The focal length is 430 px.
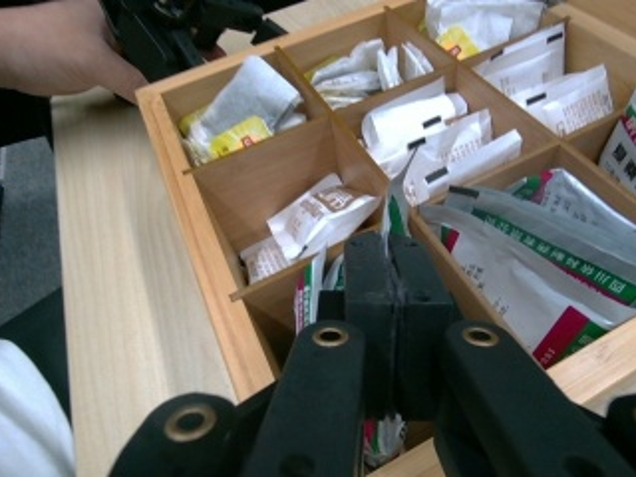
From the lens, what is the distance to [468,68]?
20.4 centimetres

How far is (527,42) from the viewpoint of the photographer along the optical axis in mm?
213

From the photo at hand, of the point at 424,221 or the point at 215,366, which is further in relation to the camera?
the point at 215,366

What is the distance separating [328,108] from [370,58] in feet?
0.231

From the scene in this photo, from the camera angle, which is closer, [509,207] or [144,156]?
[509,207]

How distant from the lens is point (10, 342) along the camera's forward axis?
29.7 centimetres

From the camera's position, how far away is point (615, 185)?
5.92 inches

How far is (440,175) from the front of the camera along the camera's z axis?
0.542ft

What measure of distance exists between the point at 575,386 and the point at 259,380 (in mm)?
89

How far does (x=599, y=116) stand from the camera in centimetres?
20.8

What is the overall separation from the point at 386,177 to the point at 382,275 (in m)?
0.086

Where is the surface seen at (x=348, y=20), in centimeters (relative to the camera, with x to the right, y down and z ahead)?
(1.8, -12.7, 24.9)

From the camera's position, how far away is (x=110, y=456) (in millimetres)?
197

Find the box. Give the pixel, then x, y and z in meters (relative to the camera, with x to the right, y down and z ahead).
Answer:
[191, 217], at (-0.050, -0.008, 0.174)

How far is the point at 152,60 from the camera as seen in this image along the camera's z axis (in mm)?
273

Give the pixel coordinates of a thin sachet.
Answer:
[396, 203]

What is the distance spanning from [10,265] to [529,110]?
50.45 inches

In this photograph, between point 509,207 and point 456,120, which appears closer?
point 509,207

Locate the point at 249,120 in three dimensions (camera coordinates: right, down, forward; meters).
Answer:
(-0.034, -0.060, 0.220)
